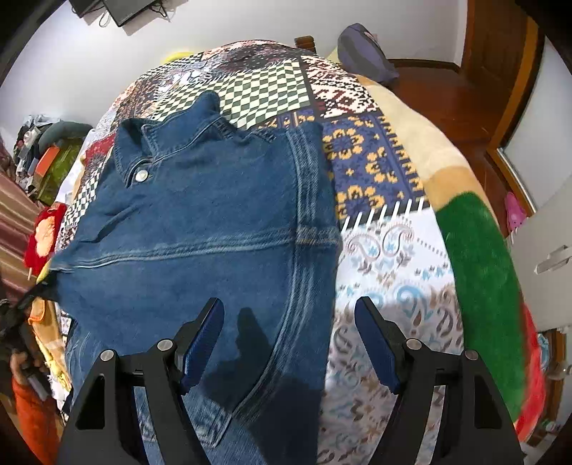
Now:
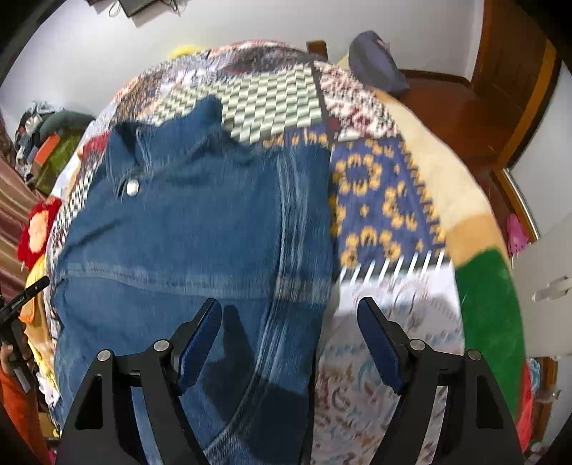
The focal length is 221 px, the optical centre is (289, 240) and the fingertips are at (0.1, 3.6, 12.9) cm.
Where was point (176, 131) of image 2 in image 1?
[180, 123]
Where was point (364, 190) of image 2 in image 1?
[348, 155]
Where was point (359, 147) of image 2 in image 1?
[342, 122]
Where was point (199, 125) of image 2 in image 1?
[200, 117]
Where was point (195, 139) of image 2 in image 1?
[198, 129]
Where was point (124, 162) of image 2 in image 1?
[133, 155]
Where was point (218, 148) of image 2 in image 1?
[219, 134]
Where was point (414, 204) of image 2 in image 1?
[394, 162]
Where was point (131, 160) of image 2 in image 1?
[139, 153]
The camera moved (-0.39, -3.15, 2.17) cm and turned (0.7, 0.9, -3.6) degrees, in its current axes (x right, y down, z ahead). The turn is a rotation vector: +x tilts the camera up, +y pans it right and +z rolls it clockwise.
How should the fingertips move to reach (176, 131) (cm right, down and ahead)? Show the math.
In image 1: (180, 123)
Lens distortion: too large to triangulate
Depth ≈ 22.0 cm
Right of the camera ≈ -13.8 cm
Down from the camera ≈ -13.3 cm
From the fingertips = (right, down, depth) - fingertips = (-13.8, -13.3, 22.0) - (0.1, 3.6, 12.9) = (-13.9, -16.9, 9.1) cm
Is that point where the fingertips would close? no
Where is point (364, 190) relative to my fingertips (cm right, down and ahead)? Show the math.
In image 1: (348, 155)
Lens distortion: too large to triangulate
Depth ≈ 16.6 cm
Right of the camera ≈ 6.0 cm
Down from the camera ≈ -4.0 cm
From the fingertips = (right, down, depth) - fingertips = (6.0, -4.0, 16.6) - (0.1, 3.6, 12.9) = (5.9, -7.6, 3.7) cm
Is that point where the fingertips would close? no
